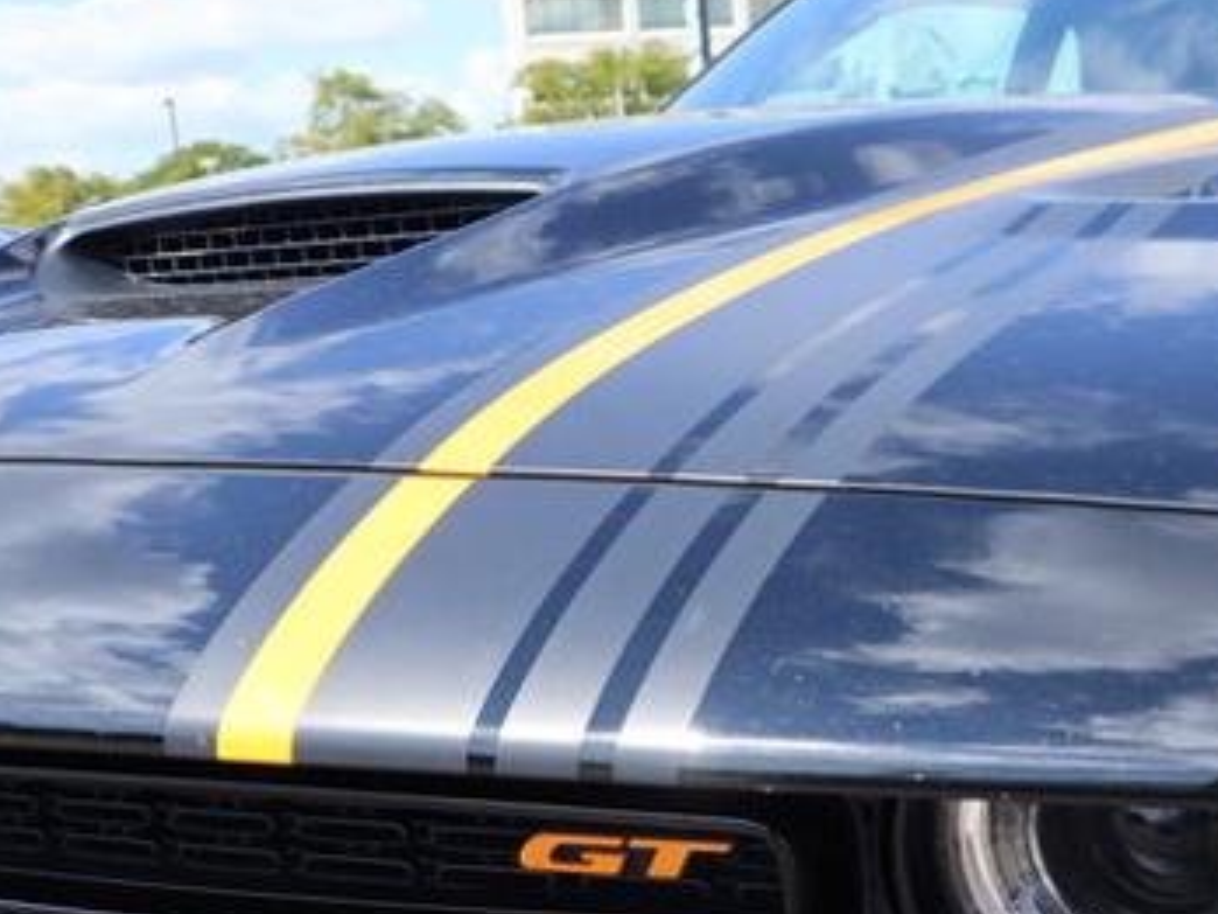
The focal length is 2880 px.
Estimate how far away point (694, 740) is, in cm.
108.9
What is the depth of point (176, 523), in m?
1.238
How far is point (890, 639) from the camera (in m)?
1.102
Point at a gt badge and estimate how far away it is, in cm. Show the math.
Pixel: (621, 856)
Opposite edges: (519, 856), (729, 856)
Size in pixels = 729 − 519 = 210 px
Actual size ≈ 8.9 cm
Depth = focal length × actual size ÷ size in pixels = 2880 × 8.9 ÷ 210 = 122.1 cm
